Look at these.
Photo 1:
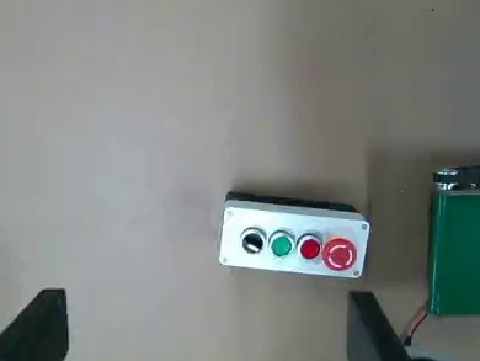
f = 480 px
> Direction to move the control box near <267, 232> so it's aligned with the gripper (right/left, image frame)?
Left
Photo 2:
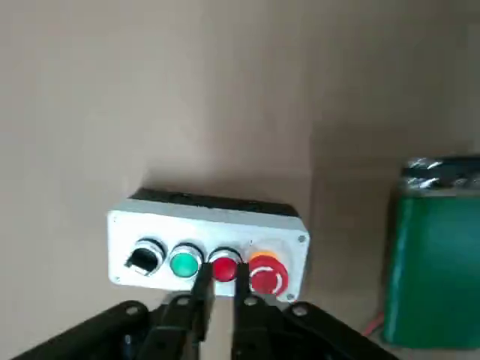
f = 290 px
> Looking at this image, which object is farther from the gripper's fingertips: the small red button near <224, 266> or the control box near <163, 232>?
The control box
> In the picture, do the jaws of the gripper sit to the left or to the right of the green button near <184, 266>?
Right
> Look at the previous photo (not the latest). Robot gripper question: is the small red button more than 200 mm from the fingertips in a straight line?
Yes
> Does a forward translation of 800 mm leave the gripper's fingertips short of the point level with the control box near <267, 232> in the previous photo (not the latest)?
No
